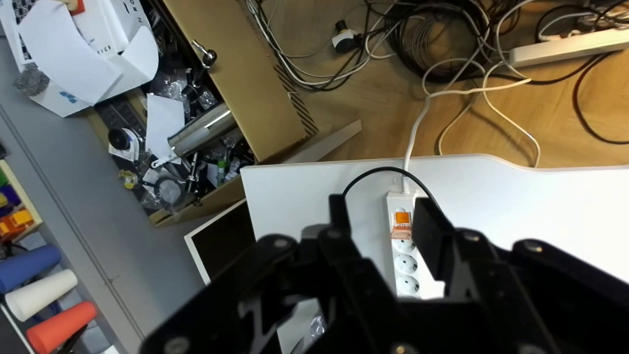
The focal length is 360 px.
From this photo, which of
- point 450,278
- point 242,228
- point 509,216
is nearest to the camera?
point 450,278

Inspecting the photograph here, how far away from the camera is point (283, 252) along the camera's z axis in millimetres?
115

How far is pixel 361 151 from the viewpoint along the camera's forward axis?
54.57 inches

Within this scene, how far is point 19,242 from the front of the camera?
1080mm

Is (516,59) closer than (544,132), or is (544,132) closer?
(516,59)

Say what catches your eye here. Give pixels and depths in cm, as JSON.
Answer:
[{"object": "white power strip", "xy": [399, 201], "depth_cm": 61.0}]

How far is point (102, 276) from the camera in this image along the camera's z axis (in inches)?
43.62

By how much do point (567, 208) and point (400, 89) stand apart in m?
0.81

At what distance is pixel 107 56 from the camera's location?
964mm

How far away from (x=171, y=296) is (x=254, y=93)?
0.74 meters

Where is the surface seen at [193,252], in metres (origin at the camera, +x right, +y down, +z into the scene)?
(-0.410, 0.245, 1.206)

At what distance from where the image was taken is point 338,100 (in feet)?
4.50

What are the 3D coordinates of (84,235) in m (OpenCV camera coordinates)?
(-0.713, 0.173, 1.108)

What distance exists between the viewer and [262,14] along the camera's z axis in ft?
4.53

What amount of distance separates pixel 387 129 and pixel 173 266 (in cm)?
91.4

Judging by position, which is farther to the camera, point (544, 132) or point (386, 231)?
point (544, 132)

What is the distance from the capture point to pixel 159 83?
3.705 ft

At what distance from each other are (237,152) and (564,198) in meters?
0.94
